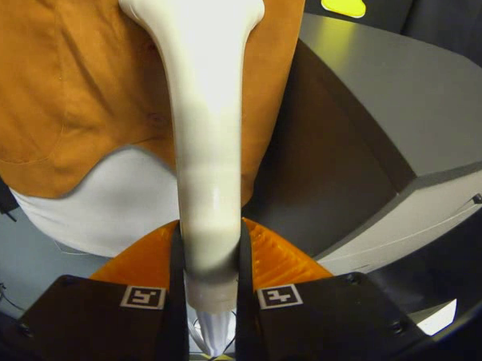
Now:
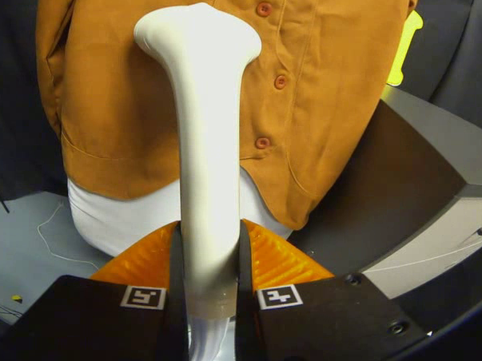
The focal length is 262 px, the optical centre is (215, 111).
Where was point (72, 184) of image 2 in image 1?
[13, 190]
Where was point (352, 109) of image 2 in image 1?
[256, 60]
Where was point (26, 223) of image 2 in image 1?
[31, 227]
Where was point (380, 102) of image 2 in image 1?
[299, 43]
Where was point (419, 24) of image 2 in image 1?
out of view
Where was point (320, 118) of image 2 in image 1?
hidden
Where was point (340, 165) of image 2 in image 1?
[264, 131]
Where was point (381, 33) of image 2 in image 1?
out of view
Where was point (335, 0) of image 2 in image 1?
out of view
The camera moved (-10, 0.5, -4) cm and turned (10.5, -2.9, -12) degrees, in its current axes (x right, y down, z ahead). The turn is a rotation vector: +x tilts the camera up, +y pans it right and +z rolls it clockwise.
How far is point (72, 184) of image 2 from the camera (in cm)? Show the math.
In image 1: (13, 190)
Lens distortion: too large to triangulate
Depth ≈ 29.8 cm
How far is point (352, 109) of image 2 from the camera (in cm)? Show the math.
In image 1: (256, 60)
Lens distortion: too large to triangulate
Depth ≈ 26.5 cm
